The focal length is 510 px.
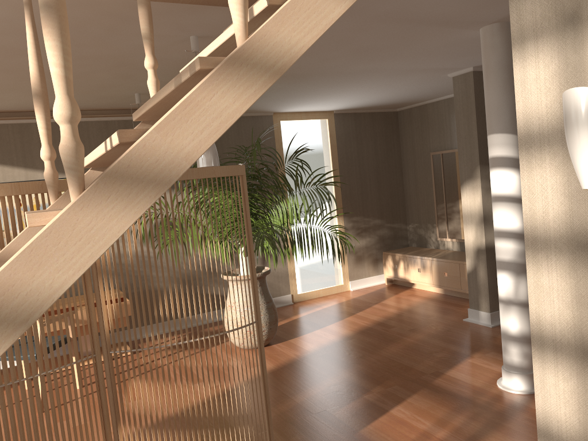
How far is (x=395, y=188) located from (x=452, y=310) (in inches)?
90.2

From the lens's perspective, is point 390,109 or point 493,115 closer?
point 493,115

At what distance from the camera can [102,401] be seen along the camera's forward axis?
2.27 m

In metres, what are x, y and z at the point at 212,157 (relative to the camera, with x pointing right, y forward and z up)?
(-0.50, 3.12, 0.39)

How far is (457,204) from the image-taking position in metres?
6.40

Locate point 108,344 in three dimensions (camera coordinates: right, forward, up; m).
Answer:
(-0.82, 2.27, -0.55)

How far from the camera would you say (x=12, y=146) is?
4977 millimetres

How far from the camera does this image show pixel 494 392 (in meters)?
3.41

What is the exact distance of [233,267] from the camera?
20.0ft

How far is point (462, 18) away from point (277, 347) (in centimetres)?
320

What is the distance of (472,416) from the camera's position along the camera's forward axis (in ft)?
10.2

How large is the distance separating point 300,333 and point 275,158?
2.25 meters

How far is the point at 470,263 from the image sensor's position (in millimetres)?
4937

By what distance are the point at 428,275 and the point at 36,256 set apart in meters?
5.66

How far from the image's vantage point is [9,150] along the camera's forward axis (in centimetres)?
496

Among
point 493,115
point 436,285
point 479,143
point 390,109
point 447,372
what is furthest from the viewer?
point 390,109

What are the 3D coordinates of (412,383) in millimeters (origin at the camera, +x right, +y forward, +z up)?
(855, 3690, -1180)

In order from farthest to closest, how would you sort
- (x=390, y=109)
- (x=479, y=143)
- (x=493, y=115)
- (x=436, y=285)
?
(x=390, y=109) → (x=436, y=285) → (x=479, y=143) → (x=493, y=115)

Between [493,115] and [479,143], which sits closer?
[493,115]

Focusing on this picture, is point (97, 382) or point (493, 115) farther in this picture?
point (493, 115)

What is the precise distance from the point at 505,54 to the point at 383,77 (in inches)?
62.2

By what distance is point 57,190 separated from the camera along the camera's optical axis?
1906 millimetres

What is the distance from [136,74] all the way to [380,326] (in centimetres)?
325
